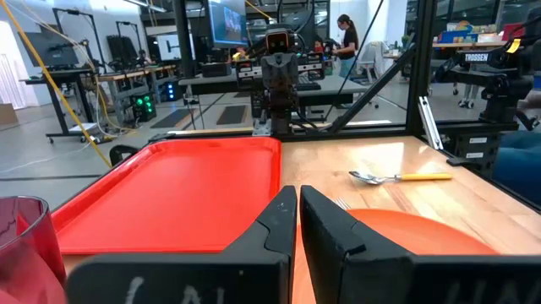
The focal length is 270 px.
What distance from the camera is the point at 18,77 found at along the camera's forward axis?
480.2cm

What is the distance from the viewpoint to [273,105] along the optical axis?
735 millimetres

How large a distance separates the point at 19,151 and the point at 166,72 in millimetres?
3059

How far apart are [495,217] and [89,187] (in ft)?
2.217

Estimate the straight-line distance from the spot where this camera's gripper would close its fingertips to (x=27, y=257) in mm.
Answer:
154

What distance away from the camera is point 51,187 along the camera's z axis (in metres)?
2.710

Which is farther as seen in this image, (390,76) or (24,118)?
(24,118)

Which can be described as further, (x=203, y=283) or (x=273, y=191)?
(x=273, y=191)

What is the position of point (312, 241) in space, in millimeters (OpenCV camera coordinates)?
(13, 28, 87)

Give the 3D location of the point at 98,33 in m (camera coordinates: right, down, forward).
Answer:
(-3.156, -2.201, 4.901)

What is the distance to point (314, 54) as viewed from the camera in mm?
569

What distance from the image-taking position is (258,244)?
0.204 ft

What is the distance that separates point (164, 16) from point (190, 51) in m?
5.286

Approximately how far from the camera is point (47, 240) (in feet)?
0.519

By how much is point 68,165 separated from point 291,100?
11.596ft

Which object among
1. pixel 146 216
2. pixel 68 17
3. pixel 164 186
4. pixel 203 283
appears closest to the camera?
pixel 203 283

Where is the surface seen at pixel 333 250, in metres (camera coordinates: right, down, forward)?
(0.015, 0.024, 0.068)

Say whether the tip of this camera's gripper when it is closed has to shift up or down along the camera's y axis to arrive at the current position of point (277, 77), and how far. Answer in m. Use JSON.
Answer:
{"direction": "up", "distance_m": 0.171}

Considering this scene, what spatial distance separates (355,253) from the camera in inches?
2.28

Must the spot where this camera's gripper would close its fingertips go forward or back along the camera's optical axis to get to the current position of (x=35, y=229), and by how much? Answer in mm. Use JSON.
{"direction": "forward", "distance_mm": 39}

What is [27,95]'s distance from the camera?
502.2cm

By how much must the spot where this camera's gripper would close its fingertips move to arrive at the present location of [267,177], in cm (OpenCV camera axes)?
(-2.1, 2.7, 44.5)

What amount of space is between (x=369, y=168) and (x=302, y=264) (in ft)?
1.029

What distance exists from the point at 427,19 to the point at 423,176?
0.414 metres

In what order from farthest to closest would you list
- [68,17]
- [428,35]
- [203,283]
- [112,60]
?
[112,60]
[68,17]
[428,35]
[203,283]

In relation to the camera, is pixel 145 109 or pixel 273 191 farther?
pixel 145 109

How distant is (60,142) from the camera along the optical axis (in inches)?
164.33
